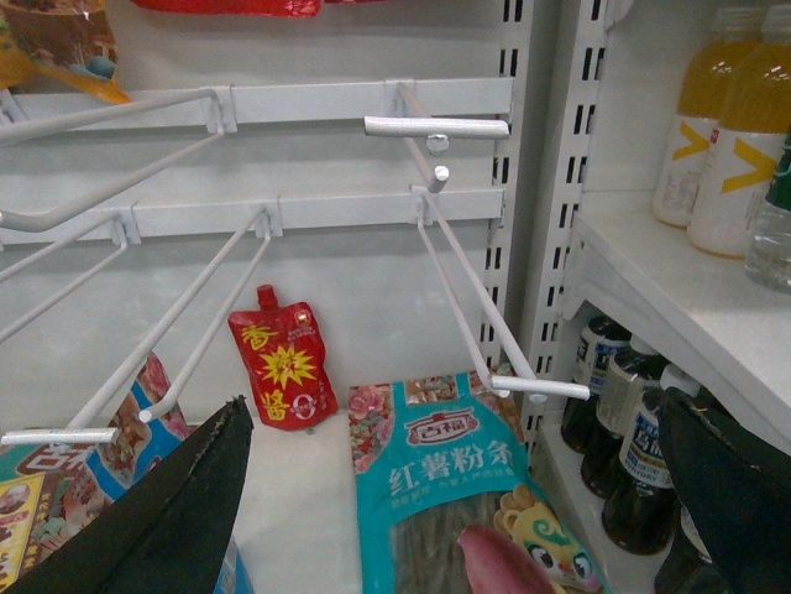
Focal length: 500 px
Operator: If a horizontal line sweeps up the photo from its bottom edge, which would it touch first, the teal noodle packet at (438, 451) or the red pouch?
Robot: The teal noodle packet.
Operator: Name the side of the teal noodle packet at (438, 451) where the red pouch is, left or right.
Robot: Left.
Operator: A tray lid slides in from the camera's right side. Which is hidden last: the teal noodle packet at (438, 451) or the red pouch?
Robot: The red pouch.
